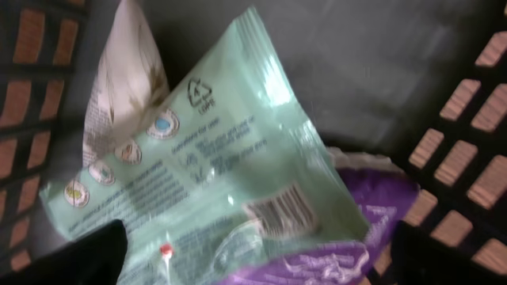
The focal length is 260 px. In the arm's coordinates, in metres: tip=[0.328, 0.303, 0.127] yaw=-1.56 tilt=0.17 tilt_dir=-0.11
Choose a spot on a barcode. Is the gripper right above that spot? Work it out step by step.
Barcode: pixel (283, 214)
Where the gripper would land: (252, 233)
Offset right in the picture ~ 0.011 m
Offset up in the picture ~ 0.011 m
Picture right, in the arm's axes = (cos(yaw), sin(yaw)) = (cos(-1.56), sin(-1.56)) = (0.011, -1.000)
Picture up, in the arm's axes = (-sin(yaw), cos(yaw)) = (1.000, 0.011)
Move = offset right * picture right + offset up * picture up = 0.011 * (0.011, -1.000) + 0.011 * (1.000, 0.011) = (0.011, -0.011) m
Target = tip + move = (0.328, 0.303) + (0.011, -0.011) = (0.339, 0.292) m
Length of the move = sqrt(0.011**2 + (-0.011)**2) = 0.016 m
Lined up (within 0.02 m)? 0.016 < 0.02, so yes
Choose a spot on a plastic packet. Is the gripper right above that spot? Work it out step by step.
Plastic packet: pixel (220, 186)
Where the gripper would land: (252, 233)
Offset right in the picture ~ -0.012 m
Offset up in the picture ~ 0.018 m
Picture right, in the arm's axes = (cos(yaw), sin(yaw)) = (cos(-1.56), sin(-1.56)) = (0.011, -1.000)
Picture up, in the arm's axes = (-sin(yaw), cos(yaw)) = (1.000, 0.011)
Move = offset right * picture right + offset up * picture up = -0.012 * (0.011, -1.000) + 0.018 * (1.000, 0.011) = (0.018, 0.012) m
Target = tip + move = (0.328, 0.303) + (0.018, 0.012) = (0.346, 0.315) m
Length of the move = sqrt(0.018**2 + 0.012**2) = 0.022 m
Lined up (within 0.02 m)? 0.022 >= 0.02, so no
